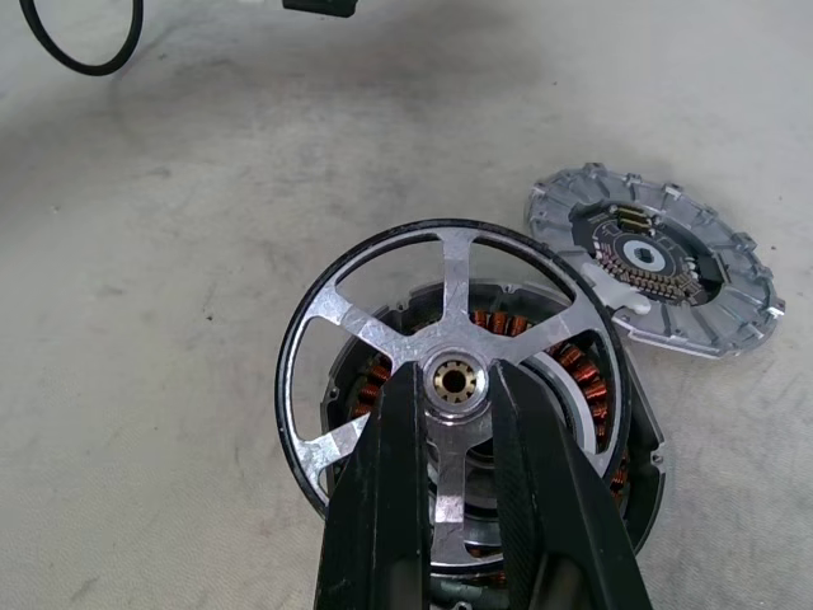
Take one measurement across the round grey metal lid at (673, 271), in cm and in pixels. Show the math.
Real size ≈ 9.1 cm
Edges: (572, 169), (751, 349)
Size in the image = √((751 - 572)² + (349 - 169)²) = 254 px
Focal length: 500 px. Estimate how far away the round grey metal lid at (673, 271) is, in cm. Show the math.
Depth = focal length × real size / size in the image = 500 × 9.1 / 254 = 17.9 cm
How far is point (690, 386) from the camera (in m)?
0.166
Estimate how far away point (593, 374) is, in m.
0.114
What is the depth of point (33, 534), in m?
0.147
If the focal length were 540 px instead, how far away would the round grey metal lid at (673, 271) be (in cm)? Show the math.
Depth = focal length × real size / size in the image = 540 × 9.1 / 254 = 19.3 cm
